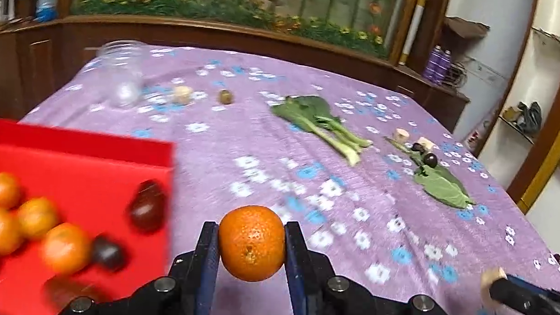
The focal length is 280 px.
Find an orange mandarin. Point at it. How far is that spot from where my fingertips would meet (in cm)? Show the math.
Where the fingertips would meet: pixel (251, 229), depth ~ 13.1 cm
Orange mandarin: pixel (251, 244), depth ~ 10.4 cm
Forward = object depth - fingertip depth = 10.4 - 13.1 = -2.7 cm
Right of the fingertips ~ 0.0 cm
Down from the fingertips ~ -0.1 cm
Straight-line distance = sqrt(forward**2 + right**2 + down**2) = sqrt((-2.7)**2 + 0.0**2 + (-0.1)**2) = 2.7 cm
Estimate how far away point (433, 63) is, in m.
1.347
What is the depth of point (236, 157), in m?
0.336
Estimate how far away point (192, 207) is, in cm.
25.5
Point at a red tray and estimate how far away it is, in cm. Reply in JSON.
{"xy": [78, 140], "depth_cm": 25.2}
